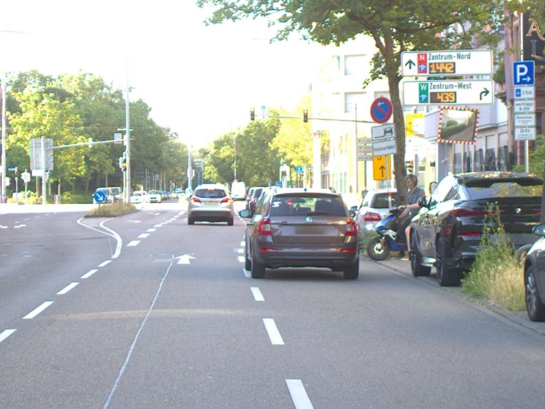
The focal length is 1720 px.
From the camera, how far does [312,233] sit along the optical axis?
1040 inches

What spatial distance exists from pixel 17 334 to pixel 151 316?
2.31m

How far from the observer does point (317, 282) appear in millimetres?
27098

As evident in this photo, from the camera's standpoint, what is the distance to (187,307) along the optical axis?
69.4 ft

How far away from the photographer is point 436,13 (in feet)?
120

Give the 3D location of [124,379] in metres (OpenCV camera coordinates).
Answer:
(-1.16, 1.36, 13.41)

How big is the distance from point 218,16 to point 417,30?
4.62m

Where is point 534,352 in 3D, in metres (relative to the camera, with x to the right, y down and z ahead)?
(2.46, 1.38, 16.25)

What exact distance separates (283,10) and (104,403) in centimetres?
2709

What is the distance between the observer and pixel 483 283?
24248 millimetres

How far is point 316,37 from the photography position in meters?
40.6

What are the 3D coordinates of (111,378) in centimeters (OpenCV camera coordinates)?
(-127, 136, 1348)

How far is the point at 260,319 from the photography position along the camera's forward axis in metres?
19.6

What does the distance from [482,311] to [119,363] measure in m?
7.41

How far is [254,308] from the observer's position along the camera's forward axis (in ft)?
69.7

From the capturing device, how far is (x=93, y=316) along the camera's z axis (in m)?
20.1
